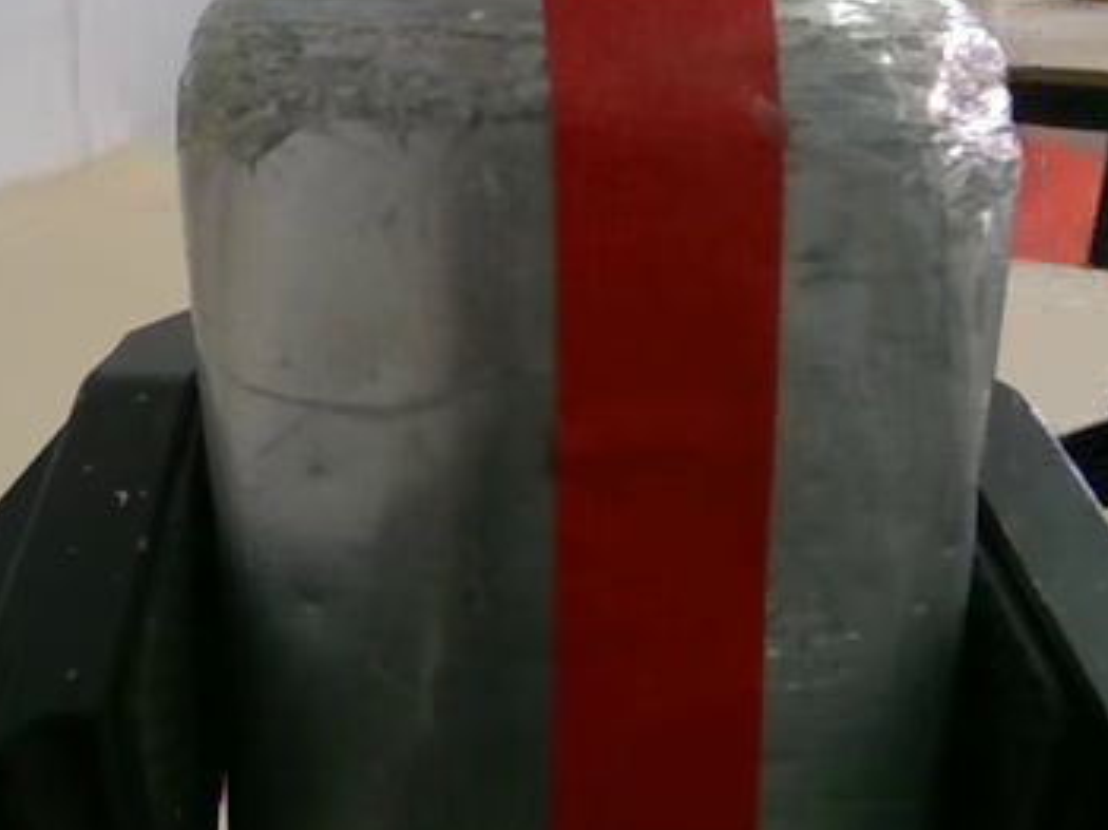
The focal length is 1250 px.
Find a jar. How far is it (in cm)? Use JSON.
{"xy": [599, 150], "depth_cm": 5.6}
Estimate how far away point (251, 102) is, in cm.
6.1
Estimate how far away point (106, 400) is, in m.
0.075
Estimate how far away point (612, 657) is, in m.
0.060
